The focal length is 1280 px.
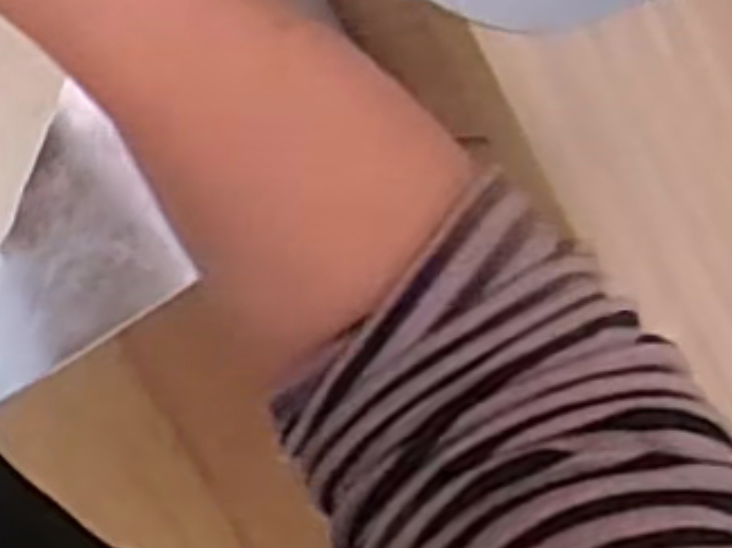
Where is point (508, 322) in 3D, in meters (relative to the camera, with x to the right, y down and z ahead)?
(0.032, 0.011, 0.334)

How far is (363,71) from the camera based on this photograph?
35.0cm

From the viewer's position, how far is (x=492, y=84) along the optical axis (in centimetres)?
48.8

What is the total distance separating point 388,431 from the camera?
1.148 feet

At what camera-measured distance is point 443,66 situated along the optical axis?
0.508 meters

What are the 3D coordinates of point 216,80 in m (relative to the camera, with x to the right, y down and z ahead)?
(-0.038, -0.050, 0.330)

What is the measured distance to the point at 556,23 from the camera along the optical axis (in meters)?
0.492

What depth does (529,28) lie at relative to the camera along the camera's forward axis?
1.602 feet

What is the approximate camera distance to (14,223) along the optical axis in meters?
0.489

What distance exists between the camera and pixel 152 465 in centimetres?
139.7

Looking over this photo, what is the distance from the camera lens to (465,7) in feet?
1.534

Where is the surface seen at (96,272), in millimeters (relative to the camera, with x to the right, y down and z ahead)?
(-108, 0, 511)
